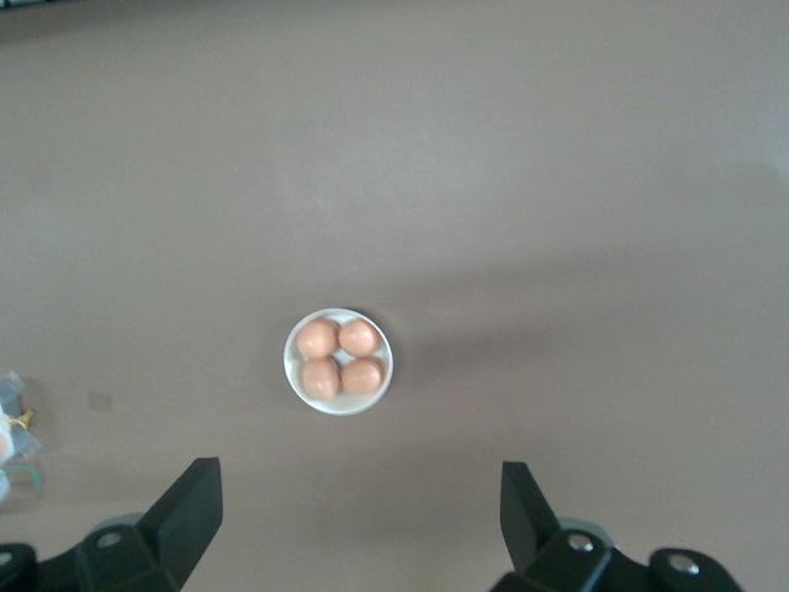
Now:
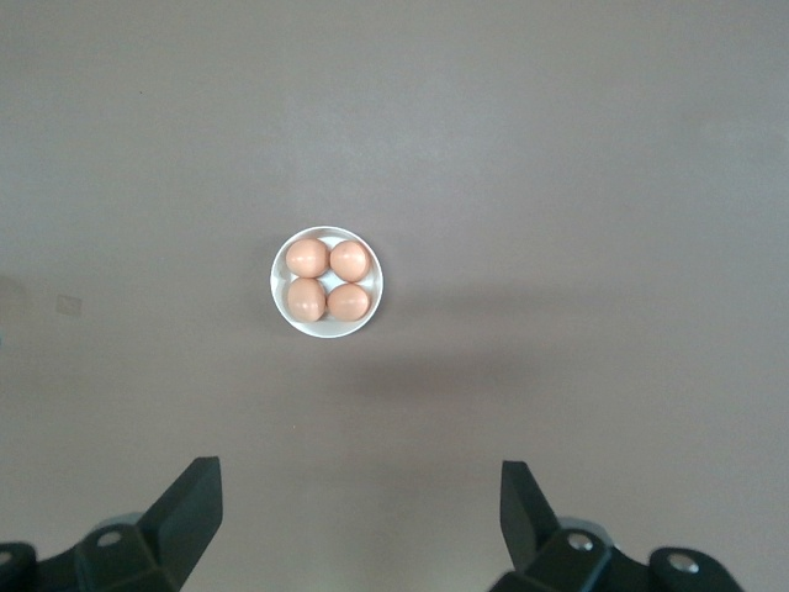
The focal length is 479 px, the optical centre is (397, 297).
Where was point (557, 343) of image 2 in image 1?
[571, 392]
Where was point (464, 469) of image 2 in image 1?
[492, 523]
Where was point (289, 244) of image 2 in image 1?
[298, 329]
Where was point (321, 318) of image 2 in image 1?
[337, 394]
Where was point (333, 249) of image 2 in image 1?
[341, 329]
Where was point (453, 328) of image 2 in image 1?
[466, 388]
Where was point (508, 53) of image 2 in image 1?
[489, 121]
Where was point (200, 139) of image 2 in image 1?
[205, 236]
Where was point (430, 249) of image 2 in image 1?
[435, 315]
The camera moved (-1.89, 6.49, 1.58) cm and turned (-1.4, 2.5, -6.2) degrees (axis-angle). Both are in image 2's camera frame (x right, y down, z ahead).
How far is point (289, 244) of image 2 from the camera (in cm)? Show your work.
Same point in image 1: (298, 329)
Lens distortion: small
Without the rotation = (298, 329) rotated by (1.4, -2.5, 6.2) degrees = (274, 305)
Disparity in y = 305 − 244 = 61 px
Pixels from centre = 305 − 297 = 8 px
Depth = (focal length × move down − pixels from centre × move ahead) / disparity = (479 × 6.49 − 8 × 1.58) / 61 = (3108.71 − 12.64) / 61 = 3096.07 / 61 = 50.8 cm
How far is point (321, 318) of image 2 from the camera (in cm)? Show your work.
Same point in image 1: (337, 394)
Lens distortion: small
Without the rotation = (337, 394) rotated by (1.4, -2.5, 6.2) degrees = (306, 374)
Disparity in y = 374 − 318 = 56 px
Pixels from centre = 374 − 297 = 77 px
Depth = (focal length × move down − pixels from centre × move ahead) / disparity = (479 × 6.49 − 77 × 1.58) / 56 = (3108.71 − 121.66) / 56 = 2987.05 / 56 = 53.3 cm
